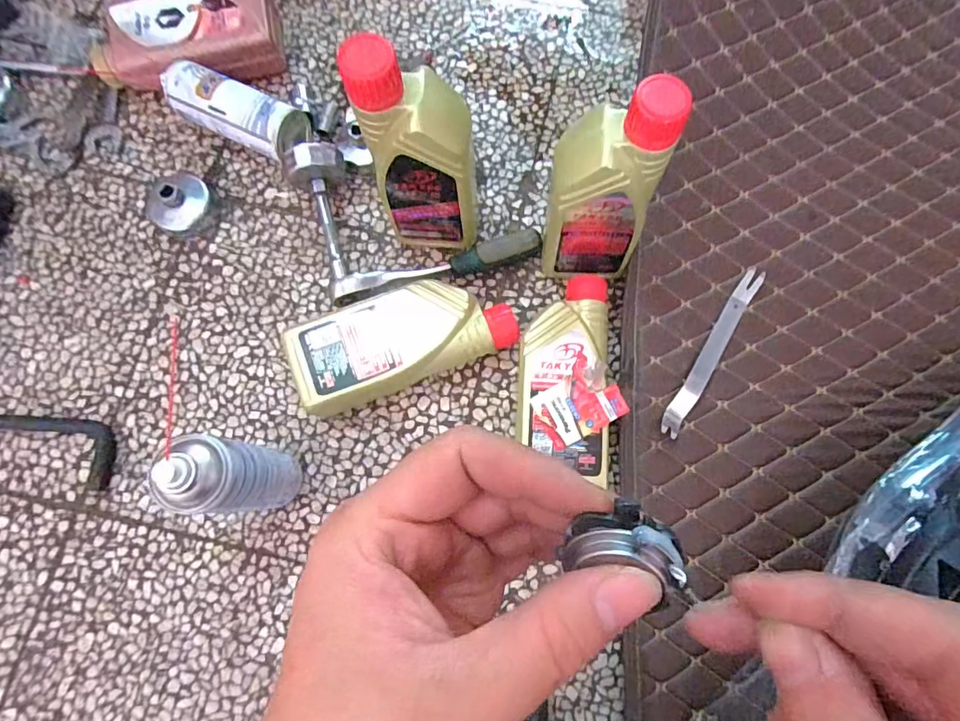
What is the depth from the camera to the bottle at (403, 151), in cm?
49.3
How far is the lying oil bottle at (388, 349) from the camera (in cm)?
55.0
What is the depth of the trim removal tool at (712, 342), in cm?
56.6
